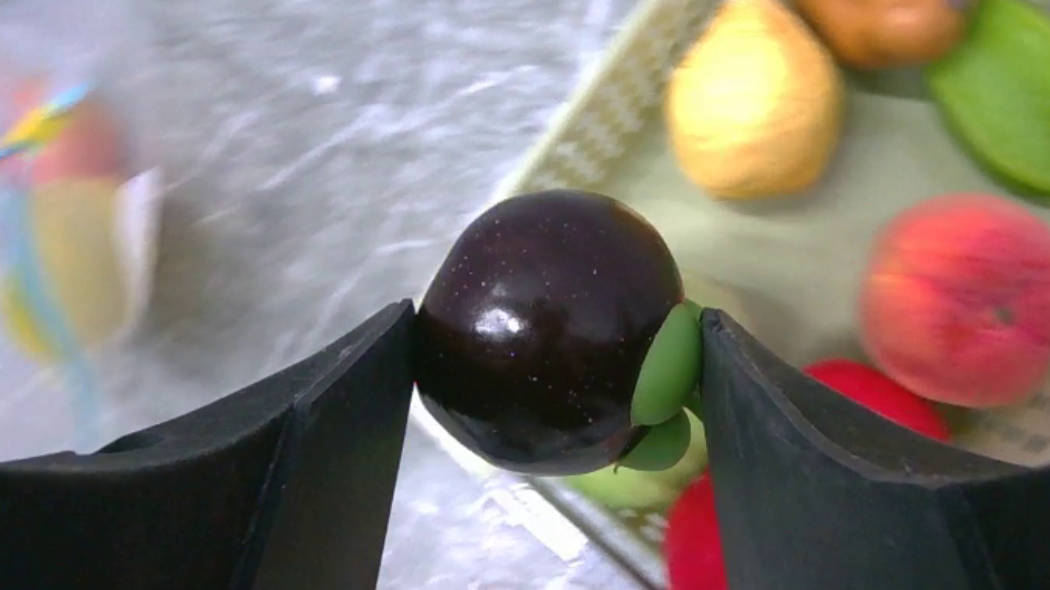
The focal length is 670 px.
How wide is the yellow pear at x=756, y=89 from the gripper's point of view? Around 7.4 centimeters
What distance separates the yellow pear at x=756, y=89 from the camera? Around 25.5 centimeters
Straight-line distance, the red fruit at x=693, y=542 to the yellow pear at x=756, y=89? Around 16.3 centimeters
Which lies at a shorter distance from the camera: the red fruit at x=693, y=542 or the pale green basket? The red fruit
